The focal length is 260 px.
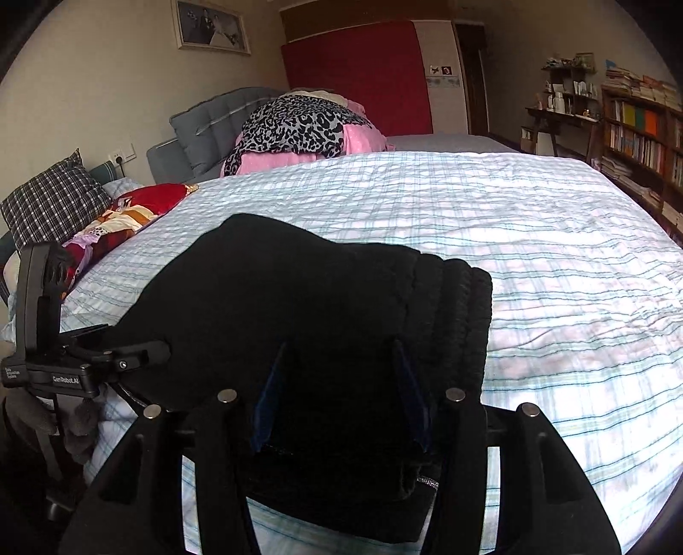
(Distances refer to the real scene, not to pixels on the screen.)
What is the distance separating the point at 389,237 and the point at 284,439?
0.278m

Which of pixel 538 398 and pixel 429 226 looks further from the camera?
pixel 429 226

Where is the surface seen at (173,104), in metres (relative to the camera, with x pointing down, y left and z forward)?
(-1.160, 1.092, 1.190)

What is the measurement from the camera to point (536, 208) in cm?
32.7

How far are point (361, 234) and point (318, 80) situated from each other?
3.556 m

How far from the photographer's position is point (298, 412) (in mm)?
110

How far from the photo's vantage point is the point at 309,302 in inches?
6.43

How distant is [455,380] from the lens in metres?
0.110

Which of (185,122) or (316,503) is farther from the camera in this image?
(185,122)

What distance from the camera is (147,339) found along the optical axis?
0.532ft

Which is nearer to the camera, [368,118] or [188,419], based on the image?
[188,419]

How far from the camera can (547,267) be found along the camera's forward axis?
21.8 cm

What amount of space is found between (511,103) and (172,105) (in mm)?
4391

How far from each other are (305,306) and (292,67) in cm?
391.4

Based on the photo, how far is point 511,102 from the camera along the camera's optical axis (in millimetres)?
2718

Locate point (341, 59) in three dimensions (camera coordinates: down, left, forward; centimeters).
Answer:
(-285.9, -4.3, 252.9)

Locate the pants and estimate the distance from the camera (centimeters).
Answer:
(299, 299), 16.8 centimeters

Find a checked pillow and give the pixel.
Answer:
[51, 200]

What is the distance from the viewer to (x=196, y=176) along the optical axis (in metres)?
1.318
